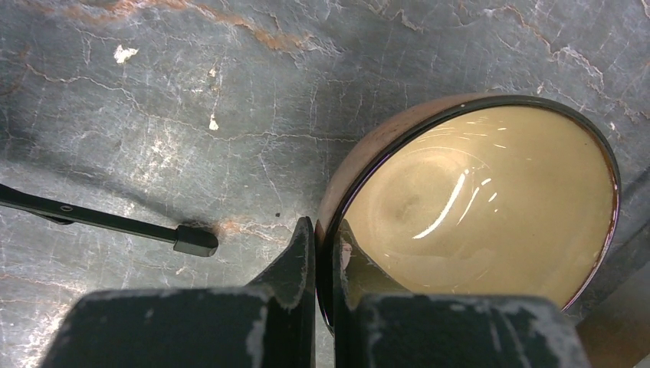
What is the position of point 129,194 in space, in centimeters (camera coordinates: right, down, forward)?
(-10.2, 0.5, 16.7)

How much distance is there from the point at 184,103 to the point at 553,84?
0.199 m

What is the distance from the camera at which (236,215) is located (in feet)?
0.592

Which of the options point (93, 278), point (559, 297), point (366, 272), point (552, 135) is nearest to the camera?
point (366, 272)

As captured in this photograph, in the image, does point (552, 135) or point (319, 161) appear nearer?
point (552, 135)

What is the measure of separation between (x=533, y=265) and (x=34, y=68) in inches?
9.78

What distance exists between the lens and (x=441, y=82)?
175 millimetres

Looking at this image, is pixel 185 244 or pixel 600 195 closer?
pixel 600 195

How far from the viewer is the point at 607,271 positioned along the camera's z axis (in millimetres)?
239

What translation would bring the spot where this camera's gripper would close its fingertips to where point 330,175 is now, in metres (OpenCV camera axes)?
(0.002, -0.024, 0.032)

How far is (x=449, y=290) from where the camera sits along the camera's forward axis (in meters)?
0.178

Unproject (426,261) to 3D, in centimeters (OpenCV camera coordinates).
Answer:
(5.4, 4.2, 18.4)

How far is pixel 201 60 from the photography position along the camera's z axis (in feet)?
0.503

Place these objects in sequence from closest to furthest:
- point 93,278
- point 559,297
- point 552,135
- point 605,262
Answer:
point 552,135
point 559,297
point 93,278
point 605,262

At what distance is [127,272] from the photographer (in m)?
0.181

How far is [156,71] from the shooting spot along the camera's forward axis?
15.2cm

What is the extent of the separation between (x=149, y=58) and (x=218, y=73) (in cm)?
3.1

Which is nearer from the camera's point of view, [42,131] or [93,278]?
[42,131]

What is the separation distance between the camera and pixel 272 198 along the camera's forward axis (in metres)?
0.181

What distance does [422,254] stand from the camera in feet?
0.607

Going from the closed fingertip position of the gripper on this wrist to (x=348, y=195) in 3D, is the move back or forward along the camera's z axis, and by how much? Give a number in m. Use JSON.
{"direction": "back", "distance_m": 0.041}

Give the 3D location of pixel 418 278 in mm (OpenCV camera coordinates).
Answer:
(49, 51, 182)

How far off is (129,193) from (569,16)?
248 mm

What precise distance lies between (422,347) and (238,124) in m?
0.152

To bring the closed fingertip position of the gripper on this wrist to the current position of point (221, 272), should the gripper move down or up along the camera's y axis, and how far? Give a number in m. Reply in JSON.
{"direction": "down", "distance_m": 0.032}

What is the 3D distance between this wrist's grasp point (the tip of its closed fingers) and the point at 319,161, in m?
0.043

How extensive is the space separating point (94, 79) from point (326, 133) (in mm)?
110
